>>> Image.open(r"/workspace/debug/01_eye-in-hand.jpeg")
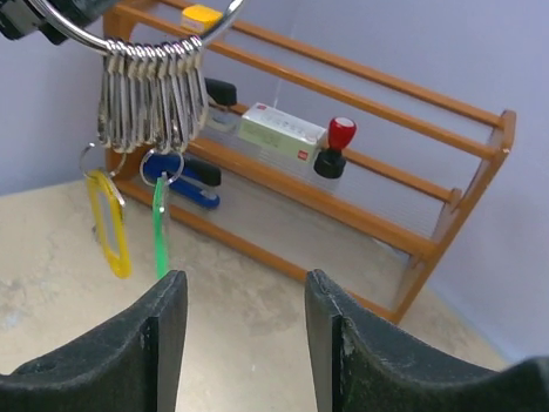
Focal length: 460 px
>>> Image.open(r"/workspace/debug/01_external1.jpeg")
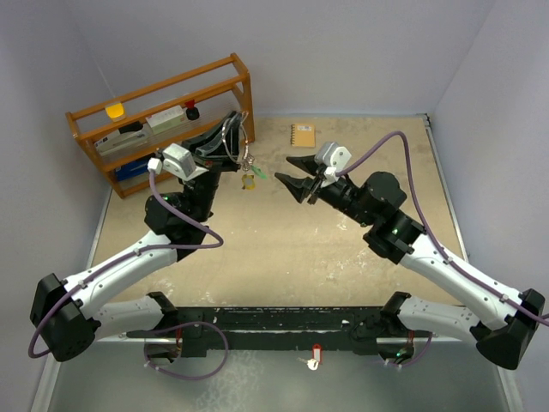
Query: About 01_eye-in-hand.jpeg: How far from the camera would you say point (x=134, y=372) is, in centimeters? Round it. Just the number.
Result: 8
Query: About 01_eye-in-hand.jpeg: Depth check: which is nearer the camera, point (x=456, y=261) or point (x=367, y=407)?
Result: point (x=367, y=407)
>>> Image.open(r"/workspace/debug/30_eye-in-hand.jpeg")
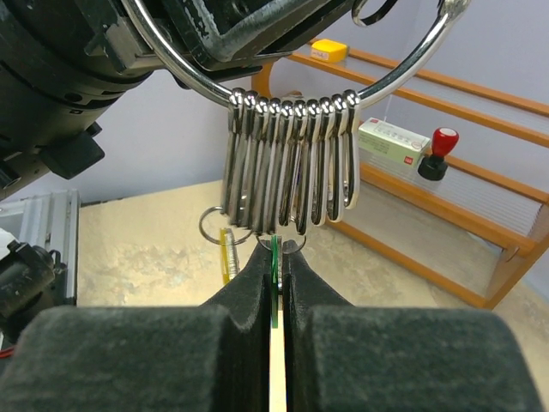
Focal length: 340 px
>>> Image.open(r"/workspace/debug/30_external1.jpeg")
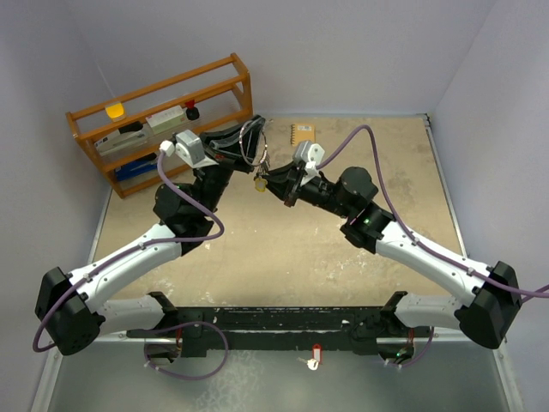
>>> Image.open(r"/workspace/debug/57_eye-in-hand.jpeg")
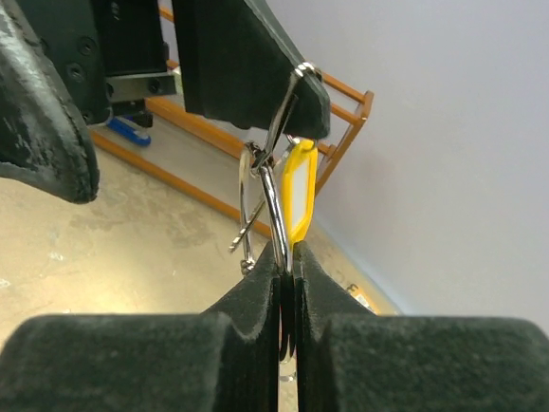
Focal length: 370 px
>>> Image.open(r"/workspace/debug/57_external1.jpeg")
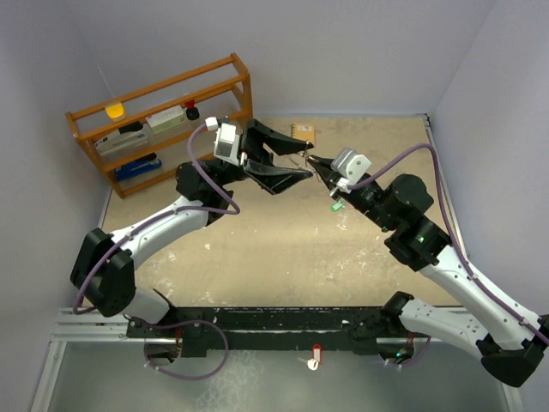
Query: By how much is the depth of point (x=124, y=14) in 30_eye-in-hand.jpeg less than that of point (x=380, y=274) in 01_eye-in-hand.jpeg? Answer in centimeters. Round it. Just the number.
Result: 65
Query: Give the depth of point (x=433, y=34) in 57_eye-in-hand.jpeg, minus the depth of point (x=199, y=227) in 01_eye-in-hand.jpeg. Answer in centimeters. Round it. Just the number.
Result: -12
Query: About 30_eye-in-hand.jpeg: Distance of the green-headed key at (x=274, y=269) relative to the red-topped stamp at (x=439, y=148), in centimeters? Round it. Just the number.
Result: 47
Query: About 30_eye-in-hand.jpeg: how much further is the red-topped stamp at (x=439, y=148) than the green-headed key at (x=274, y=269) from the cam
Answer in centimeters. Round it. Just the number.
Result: 39
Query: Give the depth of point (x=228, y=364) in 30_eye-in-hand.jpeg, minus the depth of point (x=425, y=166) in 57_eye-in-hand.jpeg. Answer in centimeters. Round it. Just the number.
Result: -60
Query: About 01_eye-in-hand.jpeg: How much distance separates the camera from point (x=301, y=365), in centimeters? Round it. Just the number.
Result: 57
